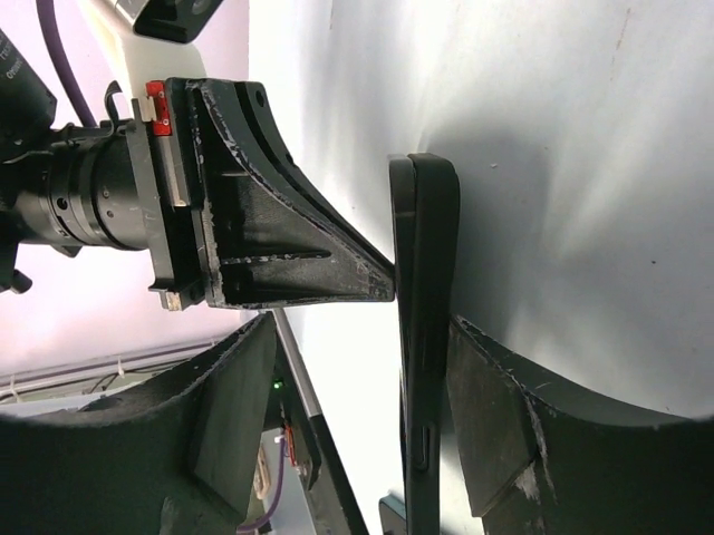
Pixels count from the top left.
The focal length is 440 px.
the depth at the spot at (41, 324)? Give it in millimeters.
685 mm
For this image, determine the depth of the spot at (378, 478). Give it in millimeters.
299 mm
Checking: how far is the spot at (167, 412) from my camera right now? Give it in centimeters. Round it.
7 cm
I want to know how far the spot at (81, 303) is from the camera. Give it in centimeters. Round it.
69 cm
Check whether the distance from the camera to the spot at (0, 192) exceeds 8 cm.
yes
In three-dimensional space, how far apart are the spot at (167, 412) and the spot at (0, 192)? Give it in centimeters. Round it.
21 cm
